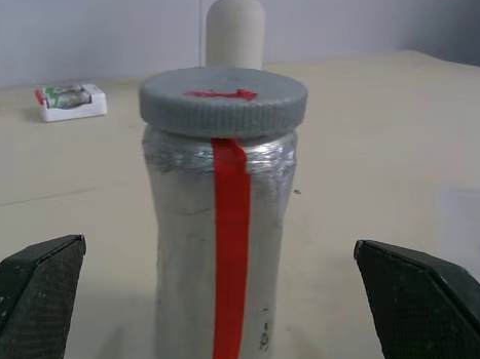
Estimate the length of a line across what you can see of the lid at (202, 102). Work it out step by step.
Physical size: about 3.9 cm
Edge pixels: (140, 102), (305, 102)
Apparent size = 305 - 140 = 165 px
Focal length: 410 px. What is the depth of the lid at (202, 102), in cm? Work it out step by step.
Distance = focal length * physical size / apparent size = 410 * 3.9 / 165 = 9.7 cm
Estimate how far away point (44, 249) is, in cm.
8.6
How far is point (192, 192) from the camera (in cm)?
9.8
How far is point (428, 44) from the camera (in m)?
0.833
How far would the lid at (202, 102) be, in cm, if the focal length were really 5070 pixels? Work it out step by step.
Distance = focal length * physical size / apparent size = 5070 * 3.9 / 165 = 119.8 cm
